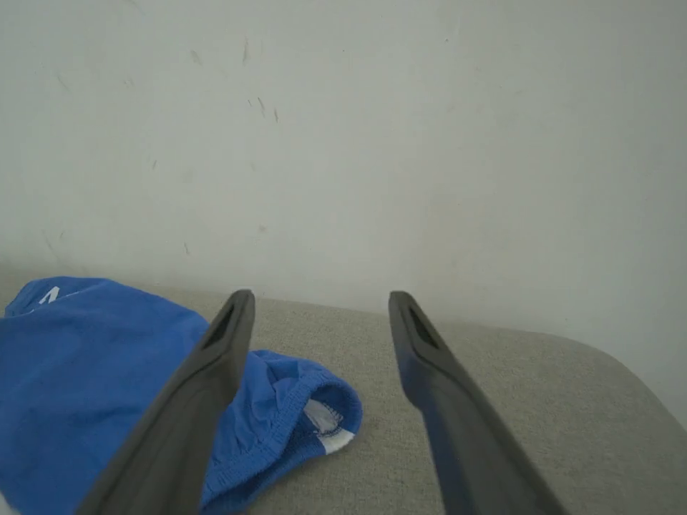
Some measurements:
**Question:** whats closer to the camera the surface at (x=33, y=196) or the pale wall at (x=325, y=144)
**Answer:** The pale wall at (x=325, y=144).

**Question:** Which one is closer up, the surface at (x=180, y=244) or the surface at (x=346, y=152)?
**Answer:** The surface at (x=346, y=152).

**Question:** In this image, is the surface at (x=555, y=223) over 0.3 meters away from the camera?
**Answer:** Yes.

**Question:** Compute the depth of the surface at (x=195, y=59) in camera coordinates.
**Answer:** Approx. 0.393 meters.

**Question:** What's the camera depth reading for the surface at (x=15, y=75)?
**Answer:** Approx. 0.416 meters.

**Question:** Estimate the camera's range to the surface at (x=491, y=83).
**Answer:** Approx. 0.382 meters.

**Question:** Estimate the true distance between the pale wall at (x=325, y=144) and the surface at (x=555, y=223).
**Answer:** Approx. 0.296 meters.

